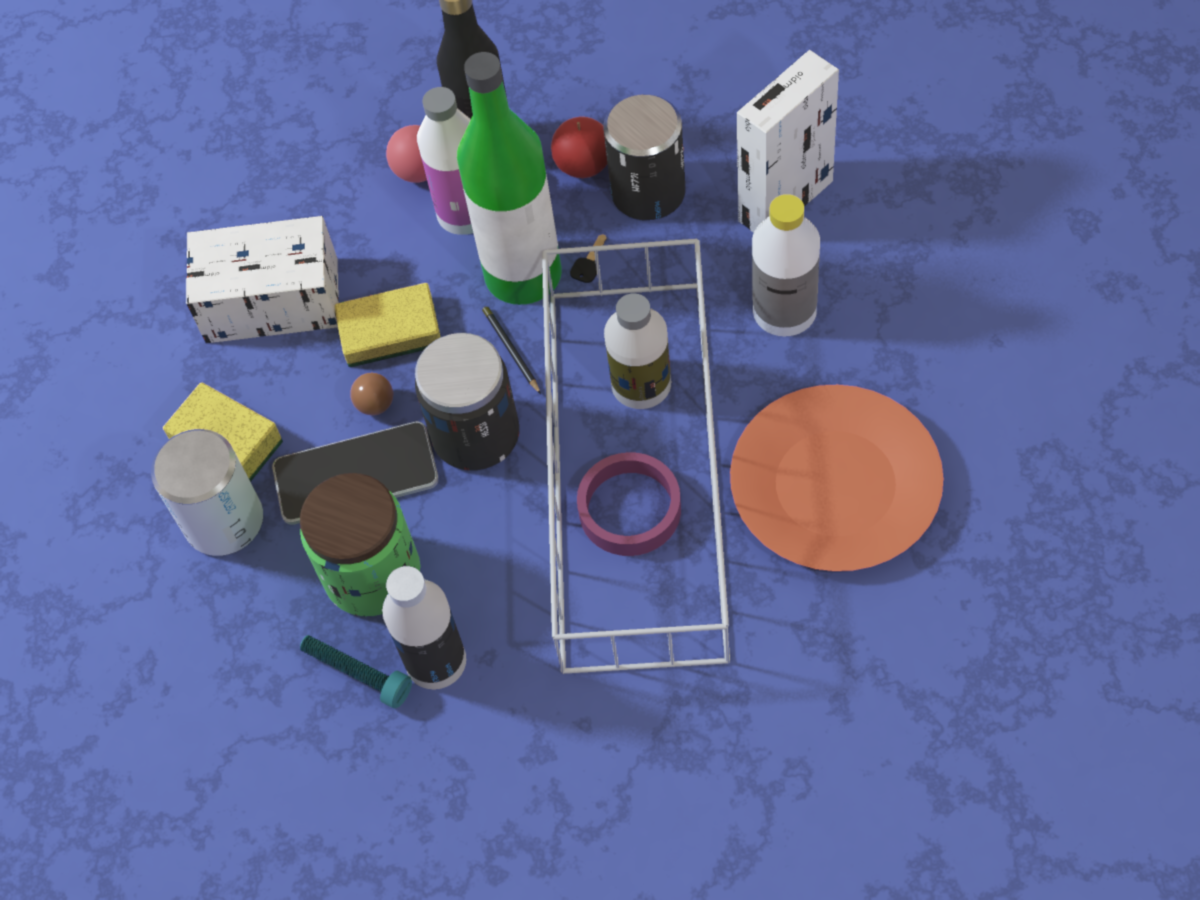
The bottle @ x=423, y=629 appears at a camera distance of 1.5 m.
From where the picture was taken, the phone @ x=366, y=454 is about 1.7 m away.
The distance between the lens and the box @ x=787, y=138 is 1.7 m.
Relative to the camera, the plate @ x=836, y=477 sits at a depth of 1.7 m.
Measured point to point, the box @ x=787, y=138 and the bottle @ x=423, y=629 are 0.6 m apart.
The straight-line distance between point x=511, y=345 and the plate @ x=836, y=477 is 0.3 m.
The scene depth at point x=649, y=374 is 1.7 m.
The z-distance from the camera to point x=856, y=475 is 1.7 m.
